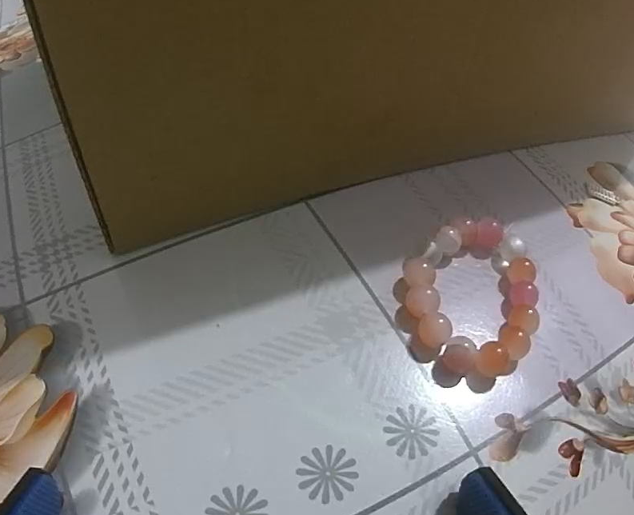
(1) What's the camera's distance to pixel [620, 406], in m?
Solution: 0.132m
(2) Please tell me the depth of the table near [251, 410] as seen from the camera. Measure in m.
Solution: 0.122m
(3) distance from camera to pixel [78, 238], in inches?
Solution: 6.1in
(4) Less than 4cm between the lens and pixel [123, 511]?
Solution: No
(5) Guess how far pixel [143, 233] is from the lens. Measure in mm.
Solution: 148mm
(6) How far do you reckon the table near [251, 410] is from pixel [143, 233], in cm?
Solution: 6.6cm
